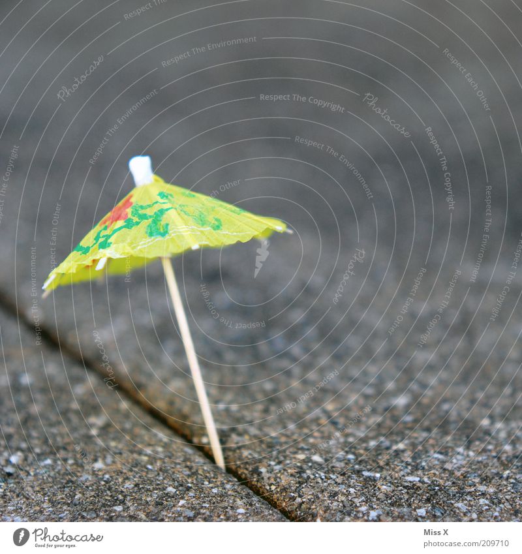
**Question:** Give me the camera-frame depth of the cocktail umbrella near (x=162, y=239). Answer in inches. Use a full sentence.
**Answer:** In camera coordinates, the cocktail umbrella near (x=162, y=239) has a depth of 9.5 inches.

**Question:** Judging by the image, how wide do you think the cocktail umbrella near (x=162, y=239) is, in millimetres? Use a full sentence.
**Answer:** Edge to edge, the cocktail umbrella near (x=162, y=239) spans 95 millimetres.

